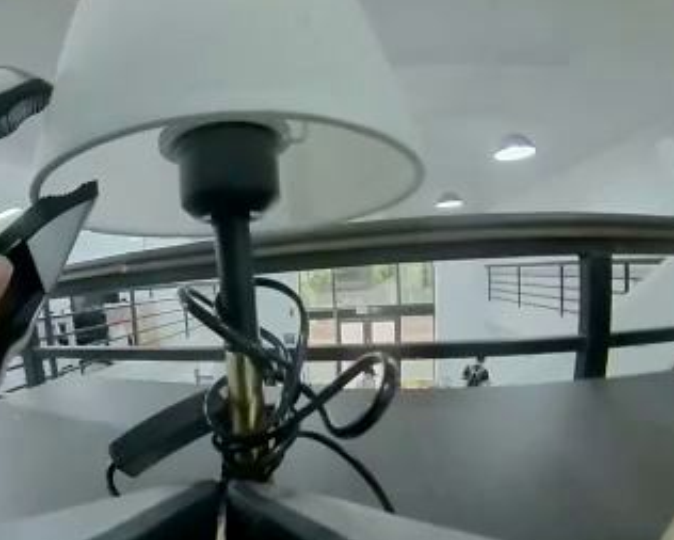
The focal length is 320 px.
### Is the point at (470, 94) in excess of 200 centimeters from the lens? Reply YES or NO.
YES

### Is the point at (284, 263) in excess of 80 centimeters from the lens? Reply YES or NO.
NO

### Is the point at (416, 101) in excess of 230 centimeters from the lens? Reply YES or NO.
YES

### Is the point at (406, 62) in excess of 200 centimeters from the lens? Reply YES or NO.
YES

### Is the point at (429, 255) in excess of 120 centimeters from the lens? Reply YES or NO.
NO

